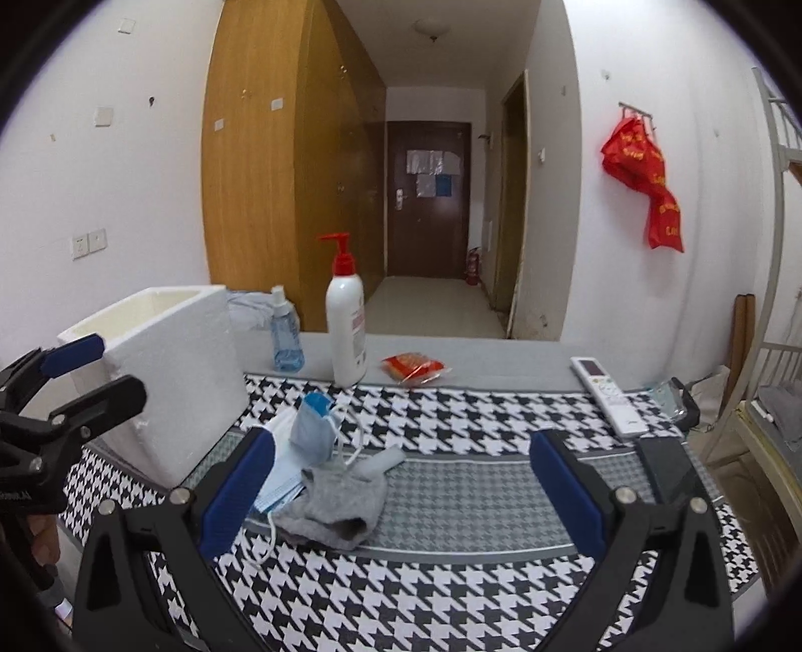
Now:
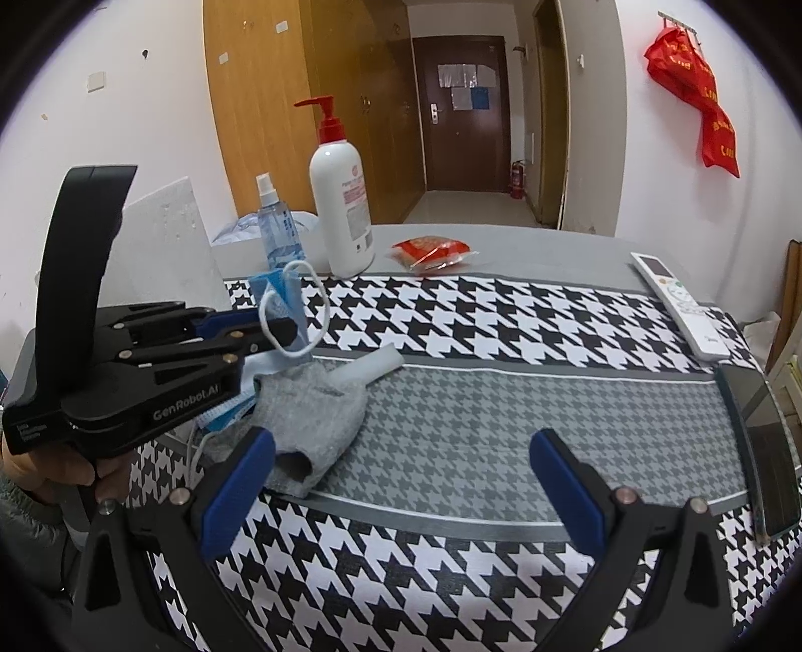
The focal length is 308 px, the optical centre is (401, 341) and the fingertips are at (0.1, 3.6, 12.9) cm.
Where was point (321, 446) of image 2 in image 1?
[370, 514]
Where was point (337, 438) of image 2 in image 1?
[377, 509]
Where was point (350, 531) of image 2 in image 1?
[388, 568]
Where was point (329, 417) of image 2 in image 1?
[370, 495]
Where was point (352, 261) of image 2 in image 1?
[352, 373]
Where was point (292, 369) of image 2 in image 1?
[328, 464]
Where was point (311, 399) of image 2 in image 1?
[352, 484]
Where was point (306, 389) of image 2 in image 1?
[347, 478]
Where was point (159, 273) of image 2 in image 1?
[201, 370]
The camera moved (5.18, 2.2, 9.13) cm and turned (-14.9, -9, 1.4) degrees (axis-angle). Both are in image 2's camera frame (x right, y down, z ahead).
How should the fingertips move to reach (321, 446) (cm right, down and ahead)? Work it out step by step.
Match in image 1: (370, 514)
Lens distortion: significant, but it mostly cancels in the depth
Without the rotation = (370, 514) rotated by (14.9, 9, -1.4) degrees = (422, 420)
Parallax in x = 422 − 321 = 101 px
Pixels from centre = 422 − 401 = 21 px
Depth = (focal length × move right − pixels from centre × move ahead) / parallax = (308 × 5.18 − 21 × 9.13) / 101 = (1595.44 − 191.73) / 101 = 1403.71 / 101 = 13.9 cm
Right of the camera ≈ -3.9 cm
Down from the camera ≈ 5.1 cm
Offset = (right, down, depth) − fingertips = (-3.9, 5.1, 13.9) − (0.1, 3.6, 12.9) = (-4.0, 1.5, 1.0) cm
Would closing now pinch that exact spot? maybe
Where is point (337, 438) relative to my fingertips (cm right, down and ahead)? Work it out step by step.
Match in image 1: (377, 509)
Lens distortion: significant, but it mostly cancels in the depth
Without the rotation = (377, 509) rotated by (14.9, 9, -1.4) degrees = (429, 416)
Parallax in x = 429 − 337 = 92 px
Pixels from centre = 429 − 401 = 28 px
Depth = (focal length × move right − pixels from centre × move ahead) / parallax = (308 × 5.18 − 28 × 9.13) / 92 = (1595.44 − 255.64) / 92 = 1339.8 / 92 = 14.6 cm
Right of the camera ≈ -3.2 cm
Down from the camera ≈ 4.8 cm
Offset = (right, down, depth) − fingertips = (-3.2, 4.8, 14.6) − (0.1, 3.6, 12.9) = (-3.3, 1.2, 1.7) cm
Would closing now pinch that exact spot? maybe
